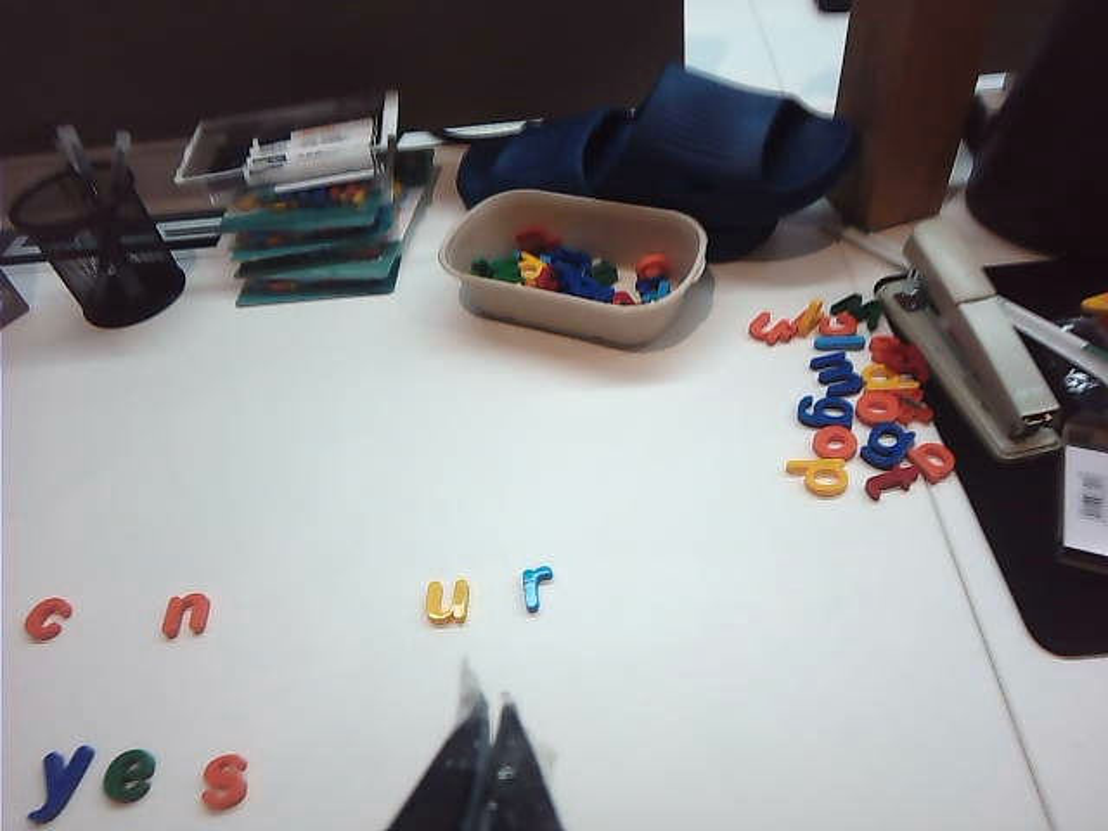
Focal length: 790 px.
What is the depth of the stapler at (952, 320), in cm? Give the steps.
Actual size ≈ 15.3 cm
Edges: (903, 247), (1042, 452)
Size in the image = √((1042 − 903)² + (452 − 247)²) = 248 px
Depth = focal length × actual size / size in the image = 790 × 15.3 / 248 = 48.7 cm
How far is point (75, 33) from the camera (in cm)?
67.8
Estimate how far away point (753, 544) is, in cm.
43.2
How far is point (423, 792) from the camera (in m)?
0.08
